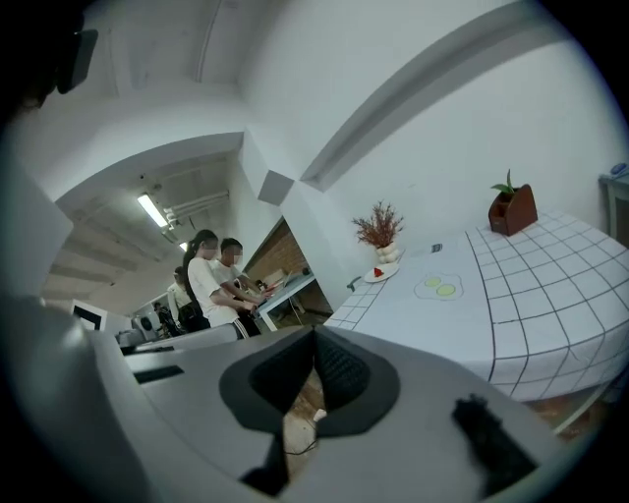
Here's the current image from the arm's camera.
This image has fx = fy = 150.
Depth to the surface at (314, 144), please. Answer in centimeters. 77.8 centimeters
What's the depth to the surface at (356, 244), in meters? 1.084 meters
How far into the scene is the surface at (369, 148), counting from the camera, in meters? 0.713 meters
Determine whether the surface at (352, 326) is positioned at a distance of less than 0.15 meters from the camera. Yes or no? No
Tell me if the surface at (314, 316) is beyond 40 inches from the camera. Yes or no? Yes
